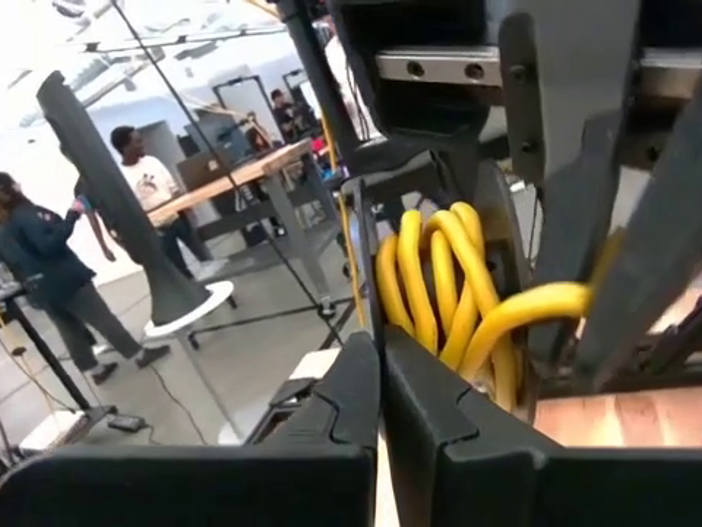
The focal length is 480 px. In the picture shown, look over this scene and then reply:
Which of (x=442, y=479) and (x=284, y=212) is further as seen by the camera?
(x=284, y=212)

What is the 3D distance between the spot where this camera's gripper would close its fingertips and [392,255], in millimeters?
23

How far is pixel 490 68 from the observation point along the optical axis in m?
0.14

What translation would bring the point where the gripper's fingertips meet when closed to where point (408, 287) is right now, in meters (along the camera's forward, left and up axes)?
(0.002, -0.006, 0.014)

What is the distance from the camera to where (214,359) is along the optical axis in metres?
2.77

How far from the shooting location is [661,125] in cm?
9.2

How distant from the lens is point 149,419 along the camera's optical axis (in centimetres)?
240.1

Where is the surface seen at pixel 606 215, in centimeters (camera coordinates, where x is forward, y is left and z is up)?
(8.7, -4.6, 0.9)

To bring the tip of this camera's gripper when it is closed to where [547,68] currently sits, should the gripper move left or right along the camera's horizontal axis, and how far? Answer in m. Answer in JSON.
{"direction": "right", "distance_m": 0.036}

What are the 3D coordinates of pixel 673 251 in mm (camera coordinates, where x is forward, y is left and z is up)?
(77, -52, 2)

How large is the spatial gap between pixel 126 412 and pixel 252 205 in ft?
4.66

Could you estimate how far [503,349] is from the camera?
0.11 m

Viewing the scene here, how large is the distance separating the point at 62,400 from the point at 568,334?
3.16 meters

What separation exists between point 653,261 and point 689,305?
2.002 ft

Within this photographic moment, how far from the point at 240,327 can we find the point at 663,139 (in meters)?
3.10

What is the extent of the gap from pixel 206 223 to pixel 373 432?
130.47 inches

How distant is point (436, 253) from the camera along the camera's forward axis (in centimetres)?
11.4

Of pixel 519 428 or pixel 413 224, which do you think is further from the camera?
pixel 413 224

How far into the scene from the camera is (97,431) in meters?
2.51

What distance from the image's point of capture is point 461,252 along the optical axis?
111mm

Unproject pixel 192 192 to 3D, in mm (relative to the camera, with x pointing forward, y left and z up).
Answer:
(2700, 914, 407)

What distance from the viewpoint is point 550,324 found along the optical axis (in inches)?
3.80

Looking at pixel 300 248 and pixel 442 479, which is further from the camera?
pixel 300 248

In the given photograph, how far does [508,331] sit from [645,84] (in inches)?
2.20

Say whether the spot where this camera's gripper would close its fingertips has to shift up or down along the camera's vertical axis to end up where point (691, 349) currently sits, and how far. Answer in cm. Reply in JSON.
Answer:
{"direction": "down", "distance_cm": 6.4}

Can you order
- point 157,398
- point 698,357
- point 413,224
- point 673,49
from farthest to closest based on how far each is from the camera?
point 157,398, point 698,357, point 413,224, point 673,49

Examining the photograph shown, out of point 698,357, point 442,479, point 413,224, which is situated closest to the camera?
point 442,479
